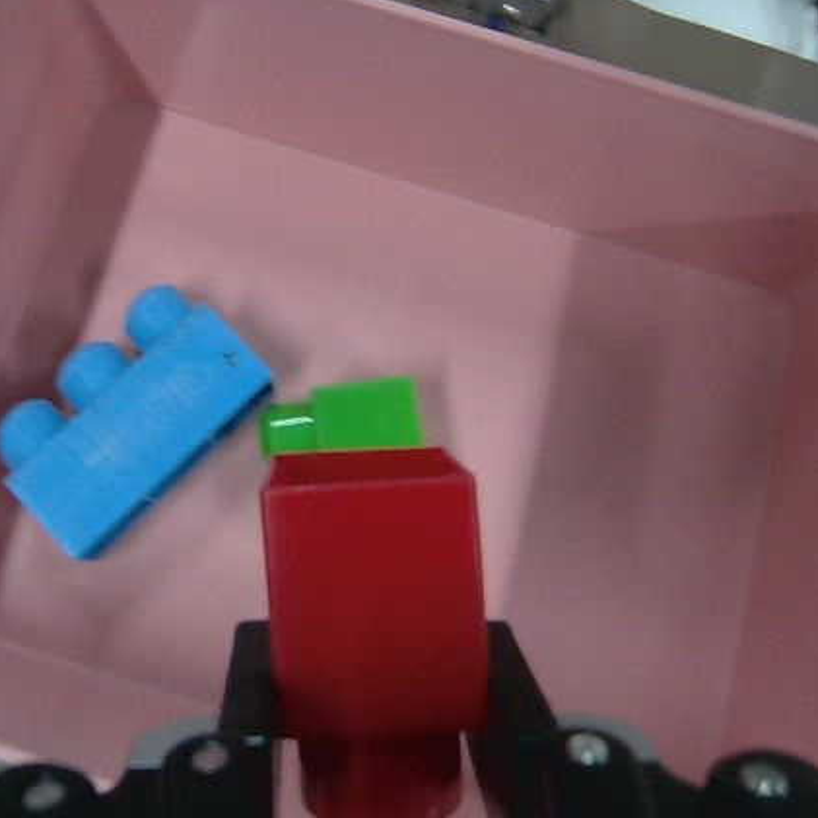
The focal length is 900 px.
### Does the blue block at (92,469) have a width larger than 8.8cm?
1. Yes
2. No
2. No

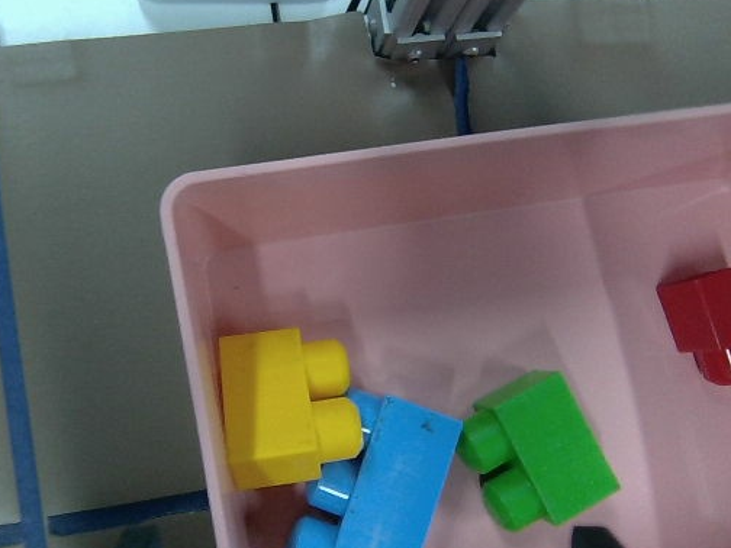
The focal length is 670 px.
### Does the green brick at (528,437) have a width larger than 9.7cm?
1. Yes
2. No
2. No

